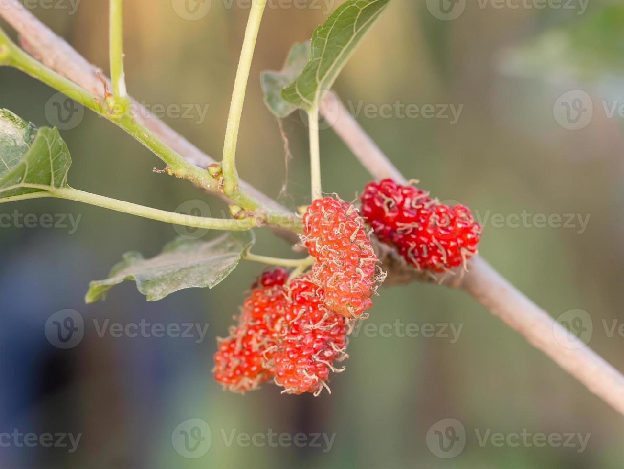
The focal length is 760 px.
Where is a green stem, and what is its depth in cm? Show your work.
Position in the image: (315, 152)
Opposite edges: (314, 106), (316, 197)
Apparent size = √((316 − 314)² + (197 − 106)²) = 91 px
Actual size ≈ 1.8 cm
Distance = focal length × actual size / apparent size = 760 × 1.8 / 91 = 15.0 cm
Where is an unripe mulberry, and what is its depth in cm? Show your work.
Position in the image: (341, 255)
Opposite edges: (325, 197), (359, 317)
Apparent size = √((359 − 325)² + (317 − 197)²) = 125 px
Actual size ≈ 2.1 cm
Distance = focal length × actual size / apparent size = 760 × 2.1 / 125 = 12.8 cm
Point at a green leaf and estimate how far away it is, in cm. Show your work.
Position in the image: (177, 267)
Opposite edges: (84, 295), (253, 242)
Apparent size = √((253 − 84)² + (295 − 242)²) = 177 px
Actual size ≈ 3.6 cm
Distance = focal length × actual size / apparent size = 760 × 3.6 / 177 = 15.5 cm
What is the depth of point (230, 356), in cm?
15.7
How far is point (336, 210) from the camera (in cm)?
13.4
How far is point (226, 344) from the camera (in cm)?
16.0
